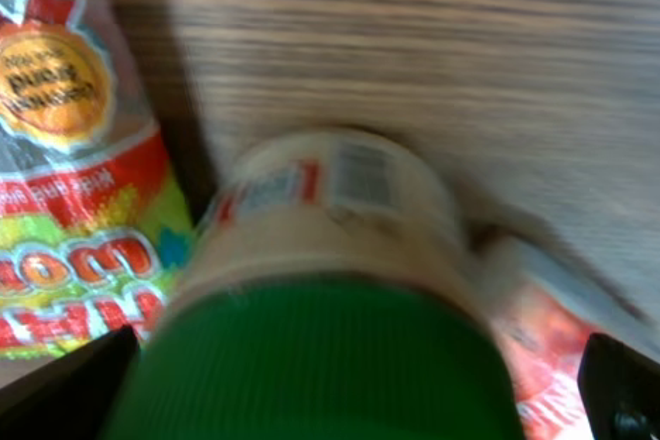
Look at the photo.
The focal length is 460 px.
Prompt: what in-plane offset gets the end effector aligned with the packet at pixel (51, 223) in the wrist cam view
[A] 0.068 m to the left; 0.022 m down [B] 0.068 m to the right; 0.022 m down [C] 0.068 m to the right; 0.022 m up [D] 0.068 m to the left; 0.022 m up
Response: D

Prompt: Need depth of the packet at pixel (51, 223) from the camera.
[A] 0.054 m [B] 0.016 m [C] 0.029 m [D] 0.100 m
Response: D

